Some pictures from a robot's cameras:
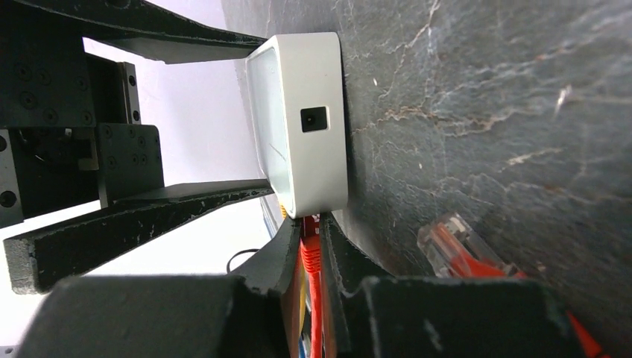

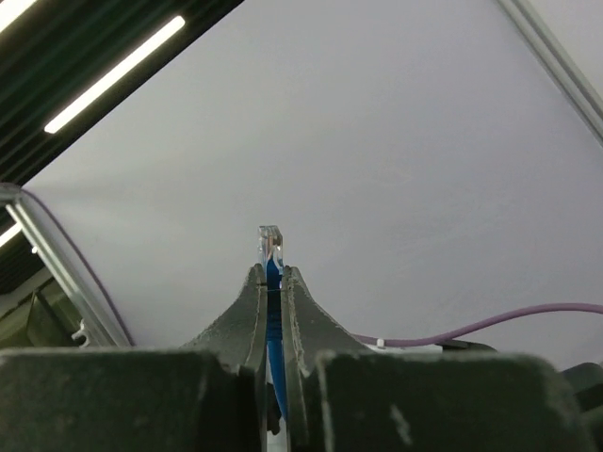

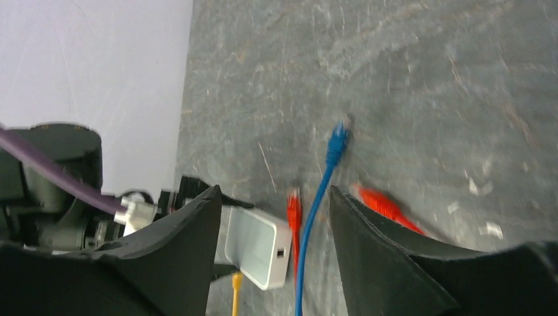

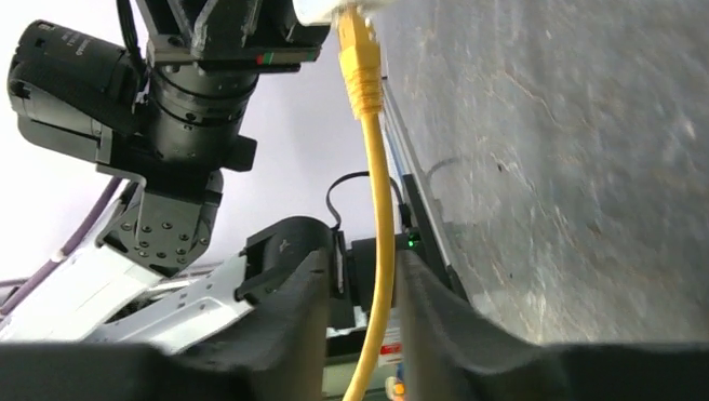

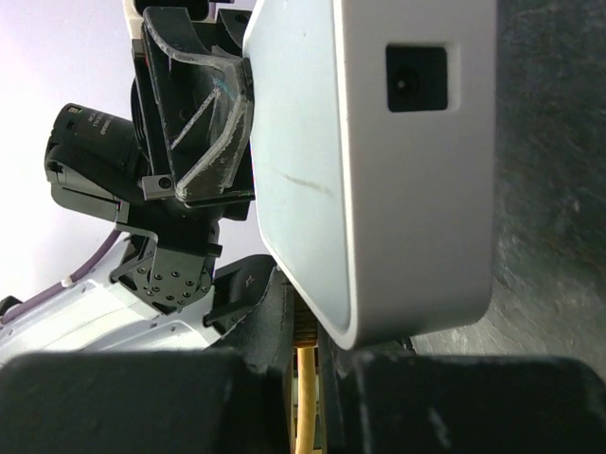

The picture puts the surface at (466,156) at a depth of two inches.
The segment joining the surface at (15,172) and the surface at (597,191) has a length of twenty-nine inches.
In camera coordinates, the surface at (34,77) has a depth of twenty-two inches.
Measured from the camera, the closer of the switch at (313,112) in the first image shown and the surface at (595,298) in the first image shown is the surface at (595,298) in the first image shown.
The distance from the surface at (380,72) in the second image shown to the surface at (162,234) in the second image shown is twenty-one inches.
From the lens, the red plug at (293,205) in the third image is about eleven inches away.
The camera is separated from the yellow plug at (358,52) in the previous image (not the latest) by five inches.
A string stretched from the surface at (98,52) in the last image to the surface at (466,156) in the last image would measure twenty-four inches.
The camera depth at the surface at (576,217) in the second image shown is thirty-one inches.
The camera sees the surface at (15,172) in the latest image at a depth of twenty-four inches.
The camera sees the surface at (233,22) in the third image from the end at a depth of seventeen inches.
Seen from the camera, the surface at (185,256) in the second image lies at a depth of thirty-two inches.
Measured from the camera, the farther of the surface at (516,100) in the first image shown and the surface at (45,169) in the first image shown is the surface at (45,169) in the first image shown.
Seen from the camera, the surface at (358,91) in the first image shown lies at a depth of four inches.
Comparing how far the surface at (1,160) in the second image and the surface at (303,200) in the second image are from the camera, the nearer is the surface at (303,200) in the second image.
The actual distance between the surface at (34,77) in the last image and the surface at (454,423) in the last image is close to twenty-seven inches.
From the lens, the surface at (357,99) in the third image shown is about nine inches away.
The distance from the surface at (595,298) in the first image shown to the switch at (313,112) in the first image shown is four inches.
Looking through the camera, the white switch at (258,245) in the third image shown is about twelve inches away.
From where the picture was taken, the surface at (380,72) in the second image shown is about thirty-one inches away.
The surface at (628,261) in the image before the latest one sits four inches from the camera.
